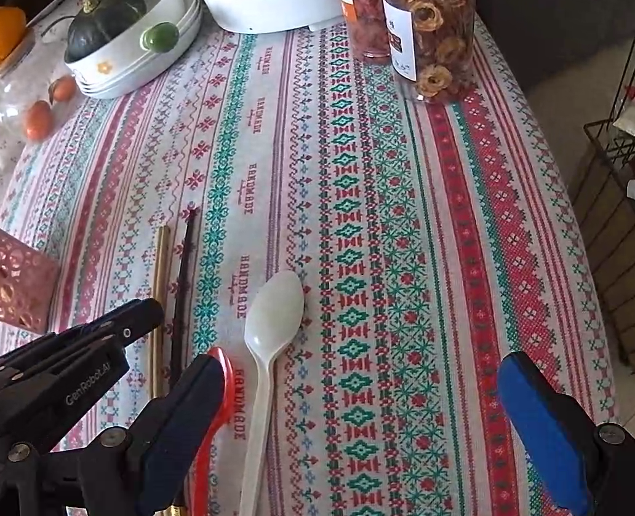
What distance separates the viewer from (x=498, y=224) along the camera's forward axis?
0.197 metres

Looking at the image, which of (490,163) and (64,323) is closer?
(490,163)

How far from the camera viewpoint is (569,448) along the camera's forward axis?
0.200ft

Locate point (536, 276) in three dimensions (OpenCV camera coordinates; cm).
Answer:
(11.6, 1.0, 17.8)

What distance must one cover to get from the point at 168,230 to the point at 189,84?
16.3cm

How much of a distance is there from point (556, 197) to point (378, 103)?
0.467ft

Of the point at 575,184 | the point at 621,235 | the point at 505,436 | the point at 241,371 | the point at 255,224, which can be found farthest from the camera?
the point at 575,184

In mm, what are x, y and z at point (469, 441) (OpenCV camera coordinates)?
(71, 90, 157)

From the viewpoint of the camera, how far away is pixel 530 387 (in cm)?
8.5

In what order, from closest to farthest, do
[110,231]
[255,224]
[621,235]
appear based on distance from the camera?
1. [255,224]
2. [110,231]
3. [621,235]

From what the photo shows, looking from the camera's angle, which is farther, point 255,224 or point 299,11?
point 299,11

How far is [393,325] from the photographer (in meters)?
0.193

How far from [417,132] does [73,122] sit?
1.316ft

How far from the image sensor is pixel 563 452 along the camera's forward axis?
0.063m

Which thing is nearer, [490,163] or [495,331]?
[495,331]

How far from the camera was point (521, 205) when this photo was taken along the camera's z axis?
19.7 centimetres

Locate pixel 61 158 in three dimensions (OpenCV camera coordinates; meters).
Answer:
(-0.298, -0.111, 0.352)

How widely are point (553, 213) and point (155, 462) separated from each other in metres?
0.223

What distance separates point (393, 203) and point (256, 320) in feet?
0.346

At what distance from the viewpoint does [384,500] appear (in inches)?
6.19

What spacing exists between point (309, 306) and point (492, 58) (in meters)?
0.239

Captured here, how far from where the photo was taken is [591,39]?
0.500 m

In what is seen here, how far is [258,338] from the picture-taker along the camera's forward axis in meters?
0.200
